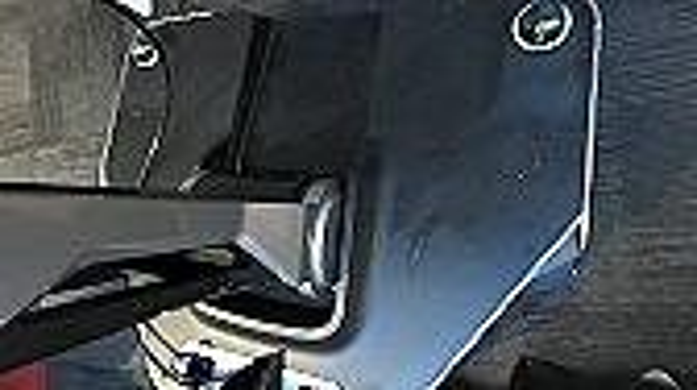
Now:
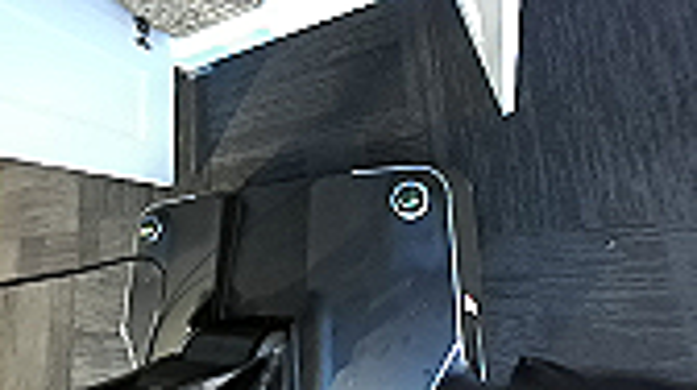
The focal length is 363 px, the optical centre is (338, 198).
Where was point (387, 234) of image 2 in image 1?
[498, 71]
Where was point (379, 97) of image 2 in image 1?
out of view
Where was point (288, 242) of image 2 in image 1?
[338, 83]
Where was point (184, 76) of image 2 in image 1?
out of view
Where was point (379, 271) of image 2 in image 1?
[477, 120]
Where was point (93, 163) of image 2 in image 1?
out of view
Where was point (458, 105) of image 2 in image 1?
out of view
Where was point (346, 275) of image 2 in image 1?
[427, 122]
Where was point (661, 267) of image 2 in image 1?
out of view
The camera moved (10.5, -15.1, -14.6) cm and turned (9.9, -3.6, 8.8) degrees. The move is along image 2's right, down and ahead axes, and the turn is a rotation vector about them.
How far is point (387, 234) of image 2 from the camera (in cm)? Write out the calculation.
Same point in image 1: (498, 71)
Lens distortion: small
Without the rotation = (498, 71) rotated by (-9.9, 3.6, -8.8) degrees = (501, 112)
Parallax in y = 112 − 234 = -122 px
Pixels from centre = 112 − 198 = -86 px
Depth = (focal length × move down − pixels from centre × move ahead) / parallax = (363 × (-15.1) − (-86) × (-14.6)) / (-122) = (-5481.3 − 1255.6) / (-122) = -6736.9 / (-122) = 55.2 cm
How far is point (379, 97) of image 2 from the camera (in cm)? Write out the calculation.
Same point in image 1: out of view, so can't triangulate
Depth ≈ 88.7 cm
